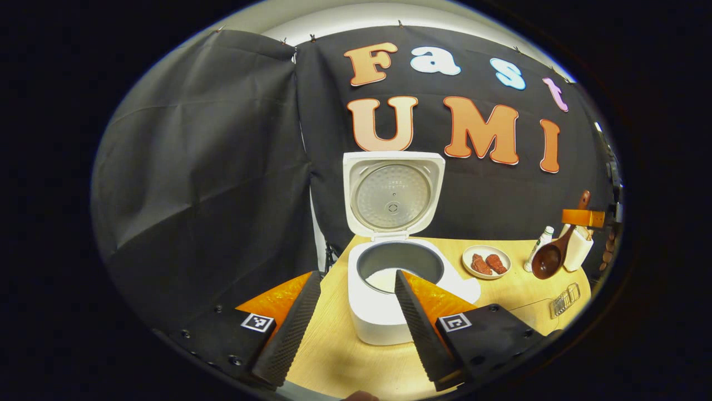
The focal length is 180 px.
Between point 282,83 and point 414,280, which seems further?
point 282,83

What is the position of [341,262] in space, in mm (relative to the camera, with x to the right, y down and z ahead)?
(-52, 252, 635)

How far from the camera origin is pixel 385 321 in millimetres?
201

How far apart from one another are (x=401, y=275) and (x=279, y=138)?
848mm

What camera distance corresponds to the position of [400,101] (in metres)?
0.647

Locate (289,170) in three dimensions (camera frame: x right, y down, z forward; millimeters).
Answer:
(-336, -187, 849)

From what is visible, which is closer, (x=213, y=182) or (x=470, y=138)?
(x=213, y=182)

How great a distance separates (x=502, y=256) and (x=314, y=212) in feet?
3.424

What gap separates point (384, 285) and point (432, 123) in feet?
2.325

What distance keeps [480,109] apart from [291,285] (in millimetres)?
857

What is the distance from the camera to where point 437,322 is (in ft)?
0.208

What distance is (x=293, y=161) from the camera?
87.6 cm

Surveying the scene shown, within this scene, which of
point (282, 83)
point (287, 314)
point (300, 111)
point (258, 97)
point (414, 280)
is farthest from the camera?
point (300, 111)

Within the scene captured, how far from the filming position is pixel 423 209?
0.442 metres

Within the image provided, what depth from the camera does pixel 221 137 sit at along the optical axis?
455mm

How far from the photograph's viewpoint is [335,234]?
115.3cm

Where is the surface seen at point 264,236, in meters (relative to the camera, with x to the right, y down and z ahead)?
(-0.406, 0.172, 0.708)

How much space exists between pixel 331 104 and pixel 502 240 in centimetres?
117.5

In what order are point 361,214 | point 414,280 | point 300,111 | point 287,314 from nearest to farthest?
point 287,314
point 414,280
point 361,214
point 300,111

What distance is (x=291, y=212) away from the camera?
34.90 inches

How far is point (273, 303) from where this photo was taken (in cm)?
8.6

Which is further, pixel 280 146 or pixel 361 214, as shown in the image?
pixel 280 146

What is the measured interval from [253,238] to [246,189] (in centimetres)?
23.3
